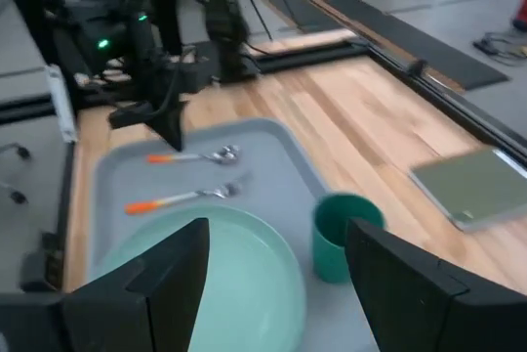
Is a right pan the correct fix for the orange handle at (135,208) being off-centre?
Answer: no
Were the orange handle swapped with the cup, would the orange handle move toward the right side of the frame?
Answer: yes
